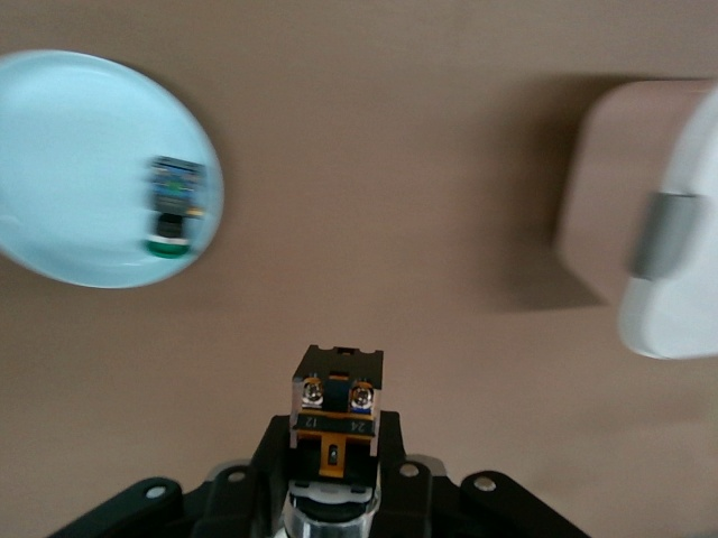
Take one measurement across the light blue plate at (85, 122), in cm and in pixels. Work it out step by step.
True size ≈ 18.2 cm
Edge pixels: (111, 62), (111, 287)
Size in pixels = 287 − 62 = 225 px
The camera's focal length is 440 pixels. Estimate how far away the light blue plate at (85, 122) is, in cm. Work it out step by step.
Depth = focal length × true size / size in pixels = 440 × 18.2 / 225 = 35.6 cm
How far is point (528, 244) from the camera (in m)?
0.47
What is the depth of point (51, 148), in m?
0.33
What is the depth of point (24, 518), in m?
0.49
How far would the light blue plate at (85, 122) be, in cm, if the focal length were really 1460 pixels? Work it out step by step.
Depth = focal length × true size / size in pixels = 1460 × 18.2 / 225 = 118.1 cm
